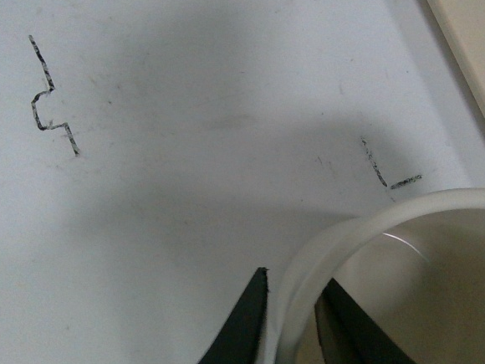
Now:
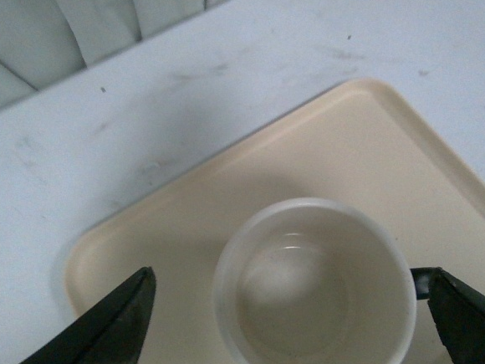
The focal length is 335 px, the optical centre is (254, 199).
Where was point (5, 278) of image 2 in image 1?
out of view
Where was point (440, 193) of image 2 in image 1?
out of view
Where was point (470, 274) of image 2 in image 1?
out of view
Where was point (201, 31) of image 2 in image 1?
out of view
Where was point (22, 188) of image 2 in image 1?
out of view
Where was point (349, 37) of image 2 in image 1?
out of view
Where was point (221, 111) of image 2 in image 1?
out of view
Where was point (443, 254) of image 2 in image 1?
out of view
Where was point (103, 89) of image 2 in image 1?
out of view
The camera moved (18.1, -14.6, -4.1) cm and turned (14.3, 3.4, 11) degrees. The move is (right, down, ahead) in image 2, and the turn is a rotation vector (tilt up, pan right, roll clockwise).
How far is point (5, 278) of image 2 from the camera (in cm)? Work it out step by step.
In image 1: out of view, so can't triangulate
Depth: about 24.4 cm
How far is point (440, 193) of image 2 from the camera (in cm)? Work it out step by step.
In image 1: out of view, so can't triangulate
Depth: about 26.2 cm
